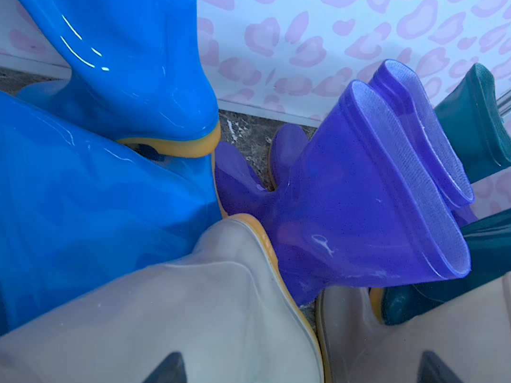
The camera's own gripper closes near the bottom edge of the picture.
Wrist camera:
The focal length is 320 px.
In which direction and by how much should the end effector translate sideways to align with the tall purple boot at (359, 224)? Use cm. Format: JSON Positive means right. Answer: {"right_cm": 5.2}
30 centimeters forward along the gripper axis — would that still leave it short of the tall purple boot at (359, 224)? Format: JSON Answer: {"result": false}
